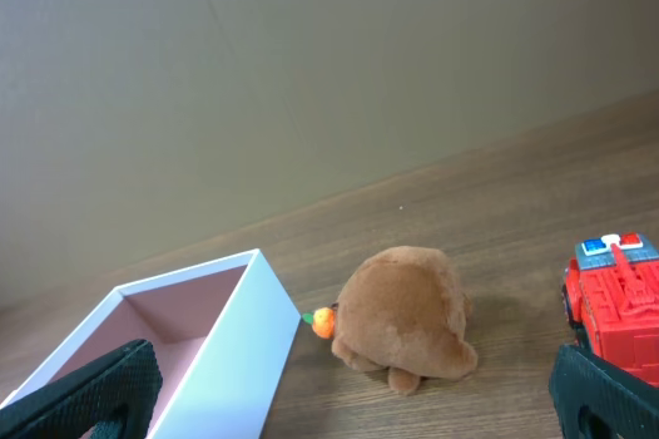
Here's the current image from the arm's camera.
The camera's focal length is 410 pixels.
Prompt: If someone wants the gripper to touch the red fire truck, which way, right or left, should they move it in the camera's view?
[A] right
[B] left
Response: [A] right

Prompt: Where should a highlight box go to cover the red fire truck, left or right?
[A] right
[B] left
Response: [A] right

